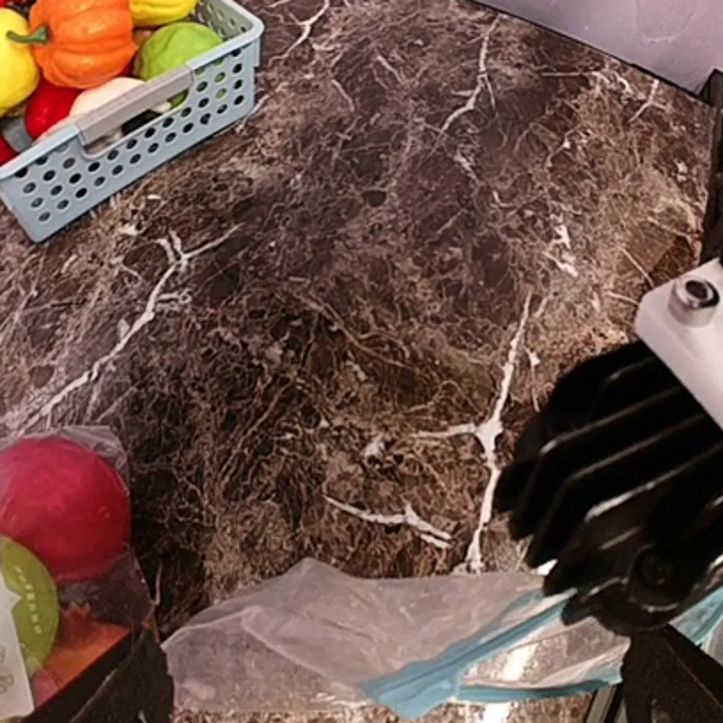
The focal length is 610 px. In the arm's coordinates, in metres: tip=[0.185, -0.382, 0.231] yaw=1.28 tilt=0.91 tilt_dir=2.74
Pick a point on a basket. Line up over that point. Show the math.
Basket: at (75, 169)
Going straight down, the gripper lands at: (344, 646)
Gap right in the picture ≈ -0.178 m
Gap up in the picture ≈ 0.261 m
Picture right, in the arm's axes = (cos(yaw), sin(yaw)) = (cos(1.28), sin(1.28)) = (0.287, 0.958)
Picture up, in the arm's axes = (-sin(yaw), cos(yaw)) = (-0.958, 0.287)
Move = gap right × picture right + gap up × picture up = -0.178 × (0.287, 0.958) + 0.261 × (-0.958, 0.287) = (-0.301, -0.096) m
New position = tip + move = (0.185, -0.382) + (-0.301, -0.096) = (-0.116, -0.478) m
Distance to move = √((-0.301)² + (-0.096)²) = 0.316 m
Lined up before moving (within 0.02 m)? 0.316 ≥ 0.02, so no
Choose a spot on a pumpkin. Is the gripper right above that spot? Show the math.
Pumpkin: at (78, 36)
Going straight down, the gripper lands at: (344, 646)
Gap right in the picture ≈ -0.170 m
Gap up in the picture ≈ 0.303 m
Picture right, in the arm's axes = (cos(yaw), sin(yaw)) = (cos(1.28), sin(1.28)) = (0.287, 0.958)
Picture up, in the arm's axes = (-sin(yaw), cos(yaw)) = (-0.958, 0.287)
Move = gap right × picture right + gap up × picture up = -0.170 × (0.287, 0.958) + 0.303 × (-0.958, 0.287) = (-0.339, -0.076) m
New position = tip + move = (0.185, -0.382) + (-0.339, -0.076) = (-0.154, -0.458) m
Distance to move = √((-0.339)² + (-0.076)²) = 0.347 m
Lined up (within 0.02 m)? 0.347 ≥ 0.02, so no
